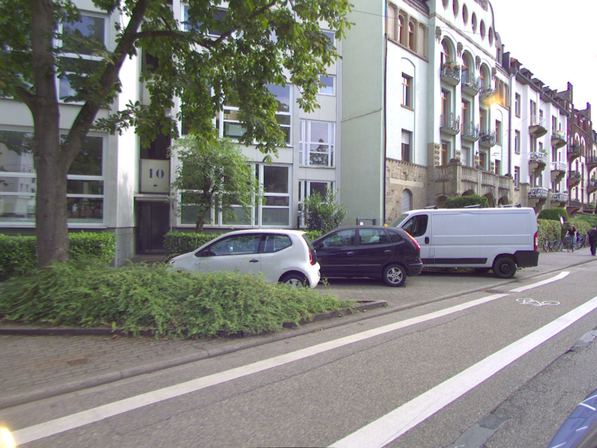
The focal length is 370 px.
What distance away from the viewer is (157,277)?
595cm

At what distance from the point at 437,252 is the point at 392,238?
1811mm

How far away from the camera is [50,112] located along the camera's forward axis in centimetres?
612

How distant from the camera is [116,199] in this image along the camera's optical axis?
11.8 meters

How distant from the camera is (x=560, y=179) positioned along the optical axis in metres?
44.6

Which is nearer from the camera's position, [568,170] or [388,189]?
[388,189]

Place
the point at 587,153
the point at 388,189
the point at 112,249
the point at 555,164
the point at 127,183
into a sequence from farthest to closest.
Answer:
1. the point at 587,153
2. the point at 555,164
3. the point at 388,189
4. the point at 127,183
5. the point at 112,249

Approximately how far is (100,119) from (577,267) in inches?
690

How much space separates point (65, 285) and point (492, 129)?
1230 inches

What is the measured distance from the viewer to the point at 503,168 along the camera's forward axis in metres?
33.7

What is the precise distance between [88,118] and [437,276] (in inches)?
410

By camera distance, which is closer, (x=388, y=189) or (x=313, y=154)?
(x=388, y=189)

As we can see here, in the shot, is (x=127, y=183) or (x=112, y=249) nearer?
(x=112, y=249)

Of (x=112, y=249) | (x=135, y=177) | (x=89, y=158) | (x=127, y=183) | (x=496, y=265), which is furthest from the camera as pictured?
(x=89, y=158)

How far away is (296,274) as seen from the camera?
25.1 ft

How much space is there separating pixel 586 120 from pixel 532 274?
57.4m

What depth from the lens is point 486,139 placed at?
100ft

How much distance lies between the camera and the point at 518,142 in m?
37.5

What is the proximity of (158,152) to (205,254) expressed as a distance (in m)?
17.4

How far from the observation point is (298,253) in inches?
305

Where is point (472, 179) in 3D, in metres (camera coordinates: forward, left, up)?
(24.53, -11.44, 2.83)

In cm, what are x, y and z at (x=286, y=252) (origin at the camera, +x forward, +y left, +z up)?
(773, 27, -58)

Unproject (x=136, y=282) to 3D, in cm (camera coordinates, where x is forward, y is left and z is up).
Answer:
(591, 261, -90)
